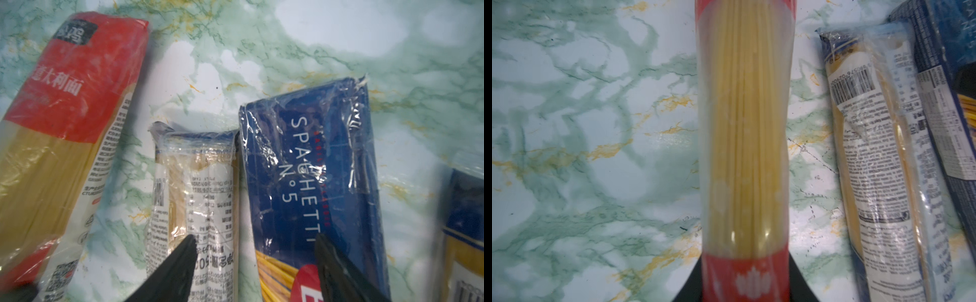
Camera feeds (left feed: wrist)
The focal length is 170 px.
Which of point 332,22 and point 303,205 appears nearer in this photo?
point 303,205

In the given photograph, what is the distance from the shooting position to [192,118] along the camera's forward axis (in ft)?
0.500

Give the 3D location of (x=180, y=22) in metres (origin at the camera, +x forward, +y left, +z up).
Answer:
(0.151, 0.066, 0.104)

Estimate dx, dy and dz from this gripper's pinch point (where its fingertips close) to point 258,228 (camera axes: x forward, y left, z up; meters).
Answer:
(0.009, -0.004, 0.003)

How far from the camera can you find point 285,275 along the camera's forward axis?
0.101 meters

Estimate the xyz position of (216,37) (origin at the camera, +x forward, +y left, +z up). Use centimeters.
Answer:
(14.2, 3.2, 8.5)

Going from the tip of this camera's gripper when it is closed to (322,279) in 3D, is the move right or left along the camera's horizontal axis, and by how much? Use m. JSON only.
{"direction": "right", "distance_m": 0.034}

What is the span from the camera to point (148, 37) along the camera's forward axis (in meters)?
0.153

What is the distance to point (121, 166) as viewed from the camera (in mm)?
181

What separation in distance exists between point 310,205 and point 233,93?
9.8 centimetres

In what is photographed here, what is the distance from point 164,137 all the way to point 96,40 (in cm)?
9.4

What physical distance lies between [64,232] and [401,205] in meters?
0.239

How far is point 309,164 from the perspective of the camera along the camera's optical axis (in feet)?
0.304

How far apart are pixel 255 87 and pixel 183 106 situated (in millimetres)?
70

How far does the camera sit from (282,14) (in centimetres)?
12.6

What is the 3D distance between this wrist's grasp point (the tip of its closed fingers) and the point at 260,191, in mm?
27

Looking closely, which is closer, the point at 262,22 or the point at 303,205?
the point at 303,205

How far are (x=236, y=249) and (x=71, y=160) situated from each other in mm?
138

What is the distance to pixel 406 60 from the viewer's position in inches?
4.16

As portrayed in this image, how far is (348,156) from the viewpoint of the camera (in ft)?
0.293

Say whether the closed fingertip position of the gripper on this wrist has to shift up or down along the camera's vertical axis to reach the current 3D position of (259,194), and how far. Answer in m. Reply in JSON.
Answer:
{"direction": "up", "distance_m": 0.023}

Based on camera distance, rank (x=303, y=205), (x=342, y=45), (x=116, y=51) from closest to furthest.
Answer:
(x=303, y=205) < (x=342, y=45) < (x=116, y=51)

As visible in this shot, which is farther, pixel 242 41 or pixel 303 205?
pixel 242 41

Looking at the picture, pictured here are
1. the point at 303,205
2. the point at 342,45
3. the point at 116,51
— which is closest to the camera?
the point at 303,205

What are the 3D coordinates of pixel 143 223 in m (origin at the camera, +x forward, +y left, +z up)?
(0.177, 0.116, -0.075)

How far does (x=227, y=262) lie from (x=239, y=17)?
0.177 m

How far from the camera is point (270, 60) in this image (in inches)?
5.12
